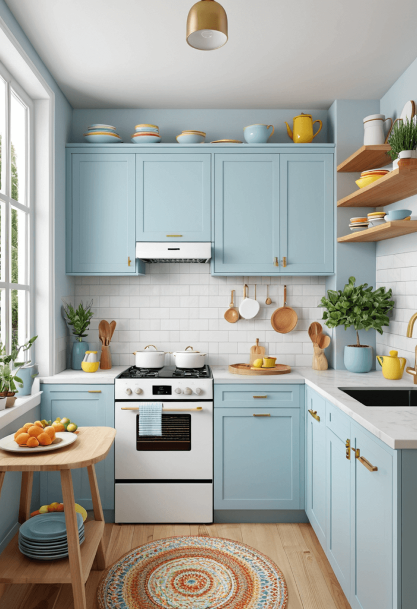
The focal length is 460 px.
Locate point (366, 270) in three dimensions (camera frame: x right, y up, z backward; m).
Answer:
(1.16, 0.25, -3.39)

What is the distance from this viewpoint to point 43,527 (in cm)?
217

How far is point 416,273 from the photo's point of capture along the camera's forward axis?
2.79 m

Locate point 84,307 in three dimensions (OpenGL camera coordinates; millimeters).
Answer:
(-974, -26, -3641)

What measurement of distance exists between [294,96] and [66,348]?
250 cm

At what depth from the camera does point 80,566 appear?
76.7 inches

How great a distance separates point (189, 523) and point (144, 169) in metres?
2.46

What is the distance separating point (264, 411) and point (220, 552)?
0.87 metres

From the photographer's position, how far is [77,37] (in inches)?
101

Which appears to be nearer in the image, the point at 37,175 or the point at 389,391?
the point at 389,391

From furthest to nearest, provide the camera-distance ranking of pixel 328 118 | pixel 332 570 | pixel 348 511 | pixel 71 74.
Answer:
pixel 328 118, pixel 71 74, pixel 332 570, pixel 348 511

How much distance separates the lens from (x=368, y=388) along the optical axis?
2.62 m

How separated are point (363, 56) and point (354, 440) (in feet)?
7.30

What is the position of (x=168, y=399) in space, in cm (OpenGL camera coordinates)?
(-26, -62, -302)

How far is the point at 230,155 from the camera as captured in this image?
333 cm

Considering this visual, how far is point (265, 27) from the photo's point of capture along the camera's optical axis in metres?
2.46

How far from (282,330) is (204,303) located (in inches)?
25.5

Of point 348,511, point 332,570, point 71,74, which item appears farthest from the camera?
point 71,74

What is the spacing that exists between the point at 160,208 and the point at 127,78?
87 centimetres

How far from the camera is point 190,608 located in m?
2.20

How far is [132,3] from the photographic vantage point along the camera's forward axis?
7.43 feet

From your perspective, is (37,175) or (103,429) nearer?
(103,429)

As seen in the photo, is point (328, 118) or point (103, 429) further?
point (328, 118)
